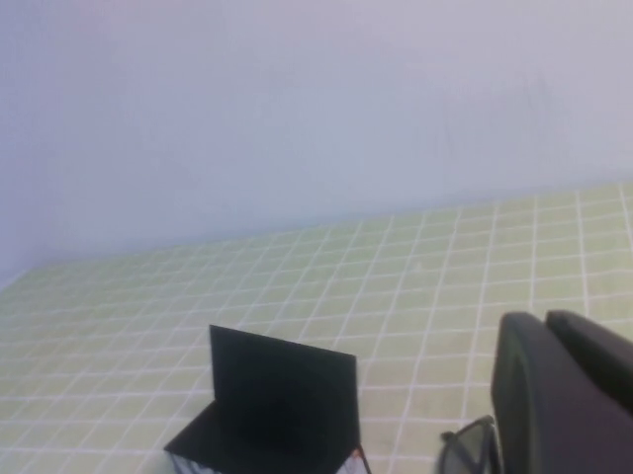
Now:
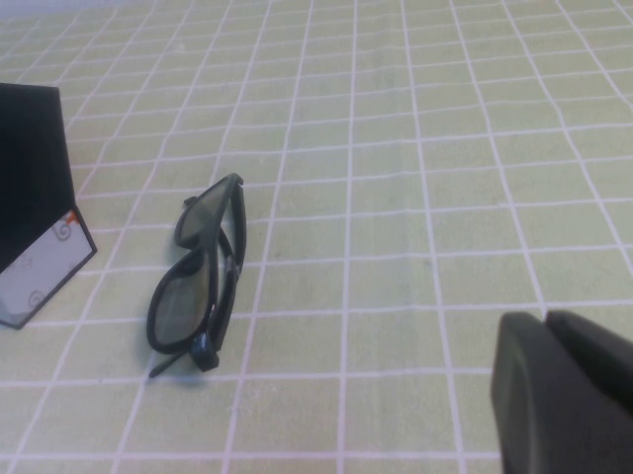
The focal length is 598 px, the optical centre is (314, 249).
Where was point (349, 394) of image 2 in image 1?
out of view
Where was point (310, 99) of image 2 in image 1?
hidden
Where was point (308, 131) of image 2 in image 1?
hidden
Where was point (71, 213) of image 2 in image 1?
[357, 451]
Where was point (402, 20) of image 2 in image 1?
[629, 237]
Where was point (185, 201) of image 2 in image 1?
[442, 435]
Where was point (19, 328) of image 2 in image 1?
out of view
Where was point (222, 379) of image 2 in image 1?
out of view
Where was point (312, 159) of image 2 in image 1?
hidden
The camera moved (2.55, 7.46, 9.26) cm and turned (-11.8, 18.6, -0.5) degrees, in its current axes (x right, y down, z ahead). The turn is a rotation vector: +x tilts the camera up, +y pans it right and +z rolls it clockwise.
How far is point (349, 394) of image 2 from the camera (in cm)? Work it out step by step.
Match in image 1: out of view, so can't triangulate
Depth ≈ 26.9 cm
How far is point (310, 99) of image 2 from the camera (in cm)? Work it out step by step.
Match in image 1: hidden, so can't triangulate
Depth ≈ 47.8 cm
